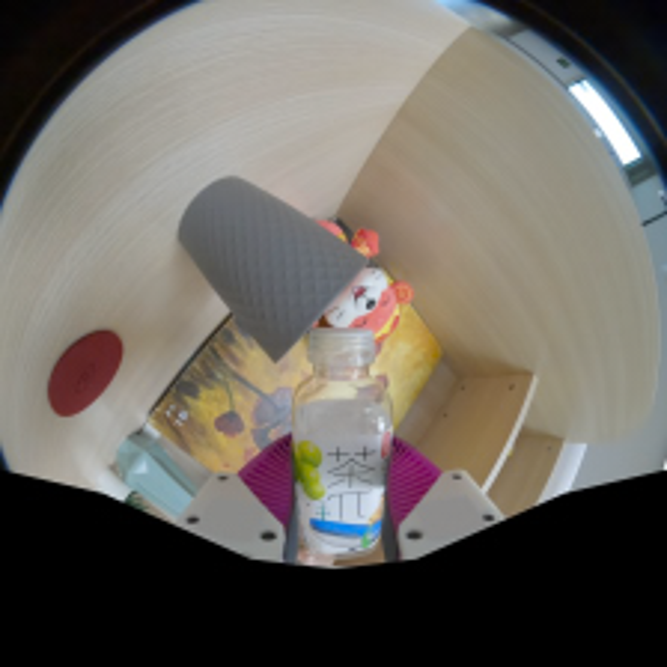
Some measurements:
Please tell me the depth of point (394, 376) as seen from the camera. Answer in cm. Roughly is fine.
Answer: About 52 cm.
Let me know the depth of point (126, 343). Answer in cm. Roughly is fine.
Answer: Maybe 16 cm.
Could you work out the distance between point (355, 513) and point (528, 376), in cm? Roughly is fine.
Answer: About 49 cm.
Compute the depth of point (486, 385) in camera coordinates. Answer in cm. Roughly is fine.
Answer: It's 52 cm away.
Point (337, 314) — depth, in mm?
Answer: I'd say 378 mm.
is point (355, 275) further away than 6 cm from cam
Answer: Yep
